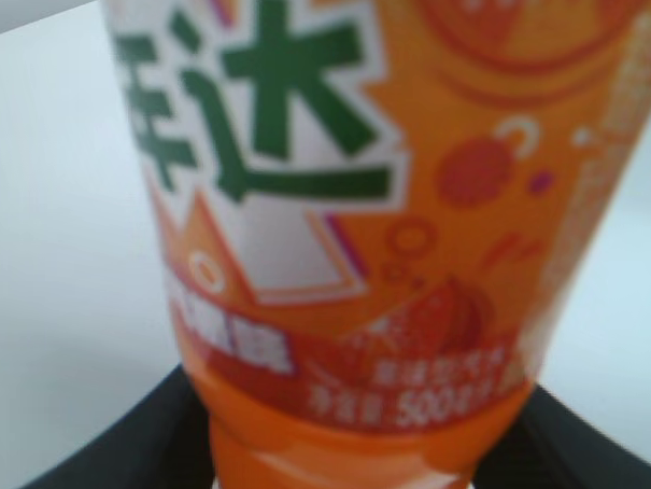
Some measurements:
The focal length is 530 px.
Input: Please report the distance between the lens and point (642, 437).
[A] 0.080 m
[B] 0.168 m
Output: B
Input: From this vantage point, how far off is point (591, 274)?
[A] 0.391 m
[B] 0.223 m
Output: B
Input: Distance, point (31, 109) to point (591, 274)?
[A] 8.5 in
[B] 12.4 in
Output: B
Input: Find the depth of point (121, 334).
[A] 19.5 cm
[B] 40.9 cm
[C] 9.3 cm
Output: A
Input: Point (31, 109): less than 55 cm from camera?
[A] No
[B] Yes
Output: B
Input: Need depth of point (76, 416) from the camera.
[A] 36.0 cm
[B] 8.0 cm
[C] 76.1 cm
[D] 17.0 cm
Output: D
